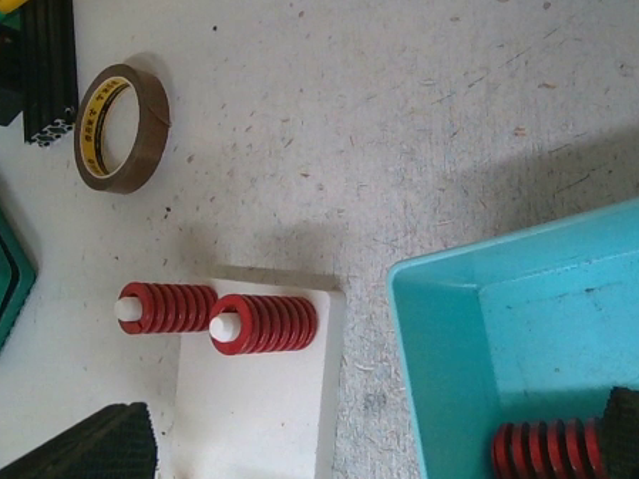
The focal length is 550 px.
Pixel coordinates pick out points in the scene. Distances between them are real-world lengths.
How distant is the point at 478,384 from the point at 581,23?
0.171m

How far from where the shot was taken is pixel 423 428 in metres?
0.202

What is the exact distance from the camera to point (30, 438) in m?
0.503

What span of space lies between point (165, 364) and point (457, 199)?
0.242 metres

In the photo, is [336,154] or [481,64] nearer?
[481,64]

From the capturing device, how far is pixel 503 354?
0.251m

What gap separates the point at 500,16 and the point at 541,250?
13.2 centimetres

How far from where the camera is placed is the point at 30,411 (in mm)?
507

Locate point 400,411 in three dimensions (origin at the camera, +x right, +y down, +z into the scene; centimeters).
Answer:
(4.2, 8.9, 28.3)

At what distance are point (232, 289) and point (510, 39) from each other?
0.696 feet

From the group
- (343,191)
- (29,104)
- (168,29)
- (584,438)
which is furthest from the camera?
(29,104)

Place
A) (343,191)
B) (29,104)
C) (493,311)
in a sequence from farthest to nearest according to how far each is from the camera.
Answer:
(29,104), (343,191), (493,311)

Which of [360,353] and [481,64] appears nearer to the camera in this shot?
[481,64]

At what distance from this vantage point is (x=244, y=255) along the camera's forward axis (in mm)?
362

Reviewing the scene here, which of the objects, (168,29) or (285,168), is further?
(168,29)

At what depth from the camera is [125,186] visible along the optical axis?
1.421ft

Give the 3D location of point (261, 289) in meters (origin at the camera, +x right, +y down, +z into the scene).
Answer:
(-0.034, 0.030, 0.334)

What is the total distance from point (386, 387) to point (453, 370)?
7.0 cm

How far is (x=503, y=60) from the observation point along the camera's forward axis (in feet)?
0.871

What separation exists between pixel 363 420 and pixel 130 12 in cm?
37.9

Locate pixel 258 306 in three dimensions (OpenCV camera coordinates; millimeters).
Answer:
(-30, 33, 275)

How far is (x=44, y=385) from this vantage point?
49.6 centimetres

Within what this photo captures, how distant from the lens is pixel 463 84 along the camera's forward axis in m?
0.278
